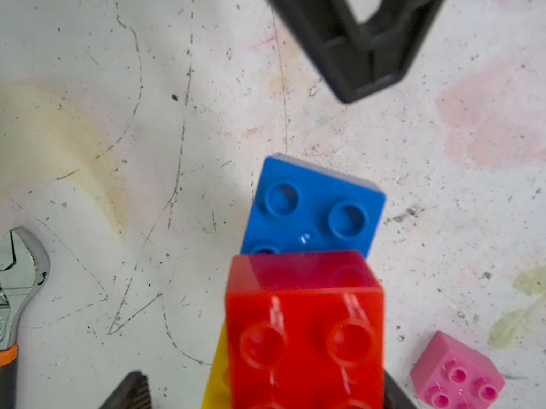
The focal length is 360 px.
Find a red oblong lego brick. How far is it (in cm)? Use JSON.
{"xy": [305, 302], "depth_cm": 7.0}
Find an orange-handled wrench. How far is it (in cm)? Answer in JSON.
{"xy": [5, 284], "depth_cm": 23.9}
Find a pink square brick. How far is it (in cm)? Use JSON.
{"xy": [458, 380], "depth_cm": 18.4}
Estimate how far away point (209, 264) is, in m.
0.224
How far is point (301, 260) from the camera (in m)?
0.084
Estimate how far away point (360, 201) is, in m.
0.087
